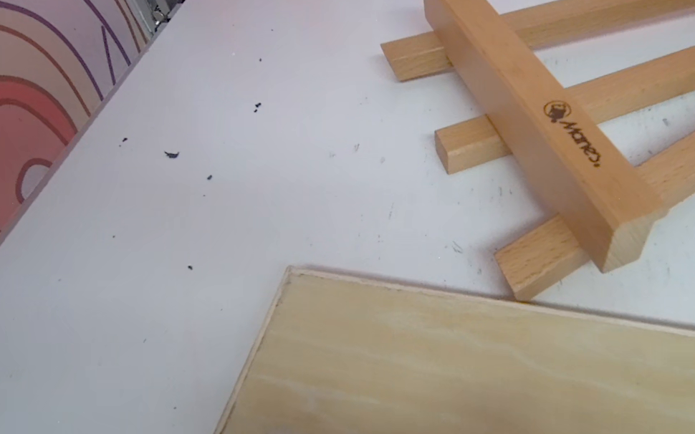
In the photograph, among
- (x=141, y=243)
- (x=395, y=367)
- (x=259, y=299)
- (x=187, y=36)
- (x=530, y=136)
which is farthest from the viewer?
(x=187, y=36)

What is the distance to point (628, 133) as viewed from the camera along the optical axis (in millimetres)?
232

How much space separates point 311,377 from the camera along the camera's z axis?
173mm

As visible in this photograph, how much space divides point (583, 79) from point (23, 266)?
307 mm

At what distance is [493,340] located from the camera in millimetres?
165

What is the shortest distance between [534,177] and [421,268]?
6.1cm

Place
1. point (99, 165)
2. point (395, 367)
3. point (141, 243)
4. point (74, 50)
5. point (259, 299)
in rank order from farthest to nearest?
point (74, 50)
point (99, 165)
point (141, 243)
point (259, 299)
point (395, 367)

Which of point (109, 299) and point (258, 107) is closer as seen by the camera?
point (109, 299)

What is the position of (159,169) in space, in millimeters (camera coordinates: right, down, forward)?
(-100, -24, 285)

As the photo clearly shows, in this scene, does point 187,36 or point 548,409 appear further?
point 187,36

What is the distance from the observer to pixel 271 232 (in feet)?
0.784

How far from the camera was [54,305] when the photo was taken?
0.777 ft

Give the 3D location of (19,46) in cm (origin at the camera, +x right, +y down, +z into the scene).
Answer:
(-21.6, -10.6, 36.7)

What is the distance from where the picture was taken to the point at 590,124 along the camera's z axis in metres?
0.175

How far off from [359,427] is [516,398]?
53 mm

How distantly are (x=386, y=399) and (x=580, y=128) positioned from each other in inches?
4.67

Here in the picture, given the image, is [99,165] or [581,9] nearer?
[581,9]

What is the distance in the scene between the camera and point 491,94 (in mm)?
222

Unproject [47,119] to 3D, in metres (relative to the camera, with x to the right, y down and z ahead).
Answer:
(-0.211, -0.064, 0.386)

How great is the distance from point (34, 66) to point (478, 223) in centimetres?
33.4

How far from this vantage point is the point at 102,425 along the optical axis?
193mm

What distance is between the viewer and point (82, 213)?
274 millimetres

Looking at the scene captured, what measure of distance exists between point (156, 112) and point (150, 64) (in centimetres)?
5.9
